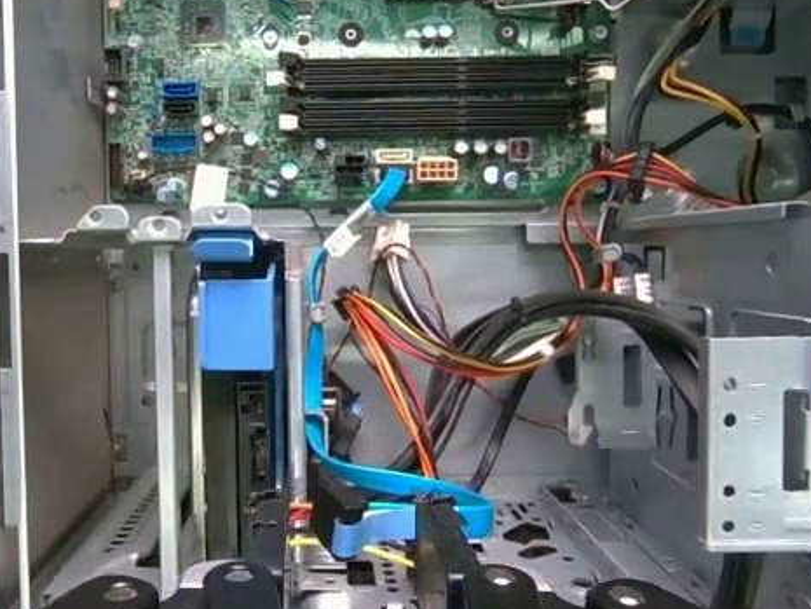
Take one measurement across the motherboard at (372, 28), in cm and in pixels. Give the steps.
True size ≈ 24.7 cm
Opposite edges: (107, 28), (611, 28)
Size in the image = 611 - 107 = 504 px
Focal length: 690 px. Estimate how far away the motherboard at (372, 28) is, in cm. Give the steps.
Depth = focal length · true size / size in the image = 690 · 24.7 / 504 = 33.8 cm
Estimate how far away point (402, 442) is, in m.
0.36
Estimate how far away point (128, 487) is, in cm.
34.8
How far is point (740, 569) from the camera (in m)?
0.21
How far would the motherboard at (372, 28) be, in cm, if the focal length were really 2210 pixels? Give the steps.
Depth = focal length · true size / size in the image = 2210 · 24.7 / 504 = 108.3 cm
